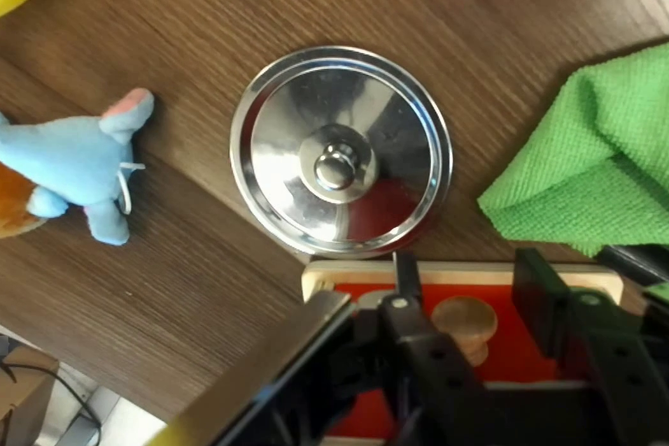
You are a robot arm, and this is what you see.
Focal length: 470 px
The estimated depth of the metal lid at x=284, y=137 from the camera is 21 centimetres.
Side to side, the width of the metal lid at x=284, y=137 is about 10 centimetres.
